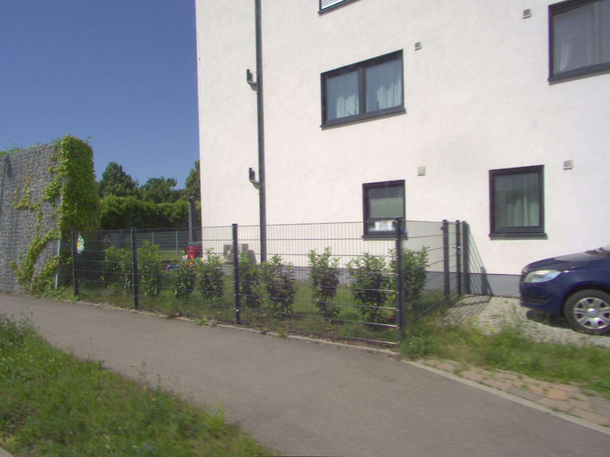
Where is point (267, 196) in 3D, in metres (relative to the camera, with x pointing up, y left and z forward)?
(0.90, 1.10, 10.85)

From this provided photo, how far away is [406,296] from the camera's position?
4460mm

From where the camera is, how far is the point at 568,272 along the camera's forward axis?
502cm

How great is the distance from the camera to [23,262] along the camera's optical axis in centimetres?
939

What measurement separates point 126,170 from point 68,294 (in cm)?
5487

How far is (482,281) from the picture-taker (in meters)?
7.79

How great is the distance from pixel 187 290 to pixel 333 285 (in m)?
2.98

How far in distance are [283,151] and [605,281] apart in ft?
25.3

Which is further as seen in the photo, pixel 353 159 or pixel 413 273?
pixel 353 159

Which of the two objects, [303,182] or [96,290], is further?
[303,182]

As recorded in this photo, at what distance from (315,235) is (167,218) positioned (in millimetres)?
25336

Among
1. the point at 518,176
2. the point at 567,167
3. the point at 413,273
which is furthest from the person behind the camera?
the point at 518,176

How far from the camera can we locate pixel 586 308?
486 centimetres

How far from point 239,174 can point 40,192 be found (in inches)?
204

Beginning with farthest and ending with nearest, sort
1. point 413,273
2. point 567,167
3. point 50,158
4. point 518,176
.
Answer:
1. point 50,158
2. point 518,176
3. point 567,167
4. point 413,273

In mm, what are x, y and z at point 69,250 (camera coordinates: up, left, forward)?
(-521, 5726, 8963)

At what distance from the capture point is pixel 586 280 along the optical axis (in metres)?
4.86

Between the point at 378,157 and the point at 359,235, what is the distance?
6.14 ft

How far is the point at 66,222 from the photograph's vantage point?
351 inches

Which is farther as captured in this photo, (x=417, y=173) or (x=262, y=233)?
(x=262, y=233)

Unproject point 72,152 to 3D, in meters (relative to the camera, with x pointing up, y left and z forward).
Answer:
(1.78, 5.64, 8.98)

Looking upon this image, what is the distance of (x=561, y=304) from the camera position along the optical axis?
5.02 m

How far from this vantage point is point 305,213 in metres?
10.1
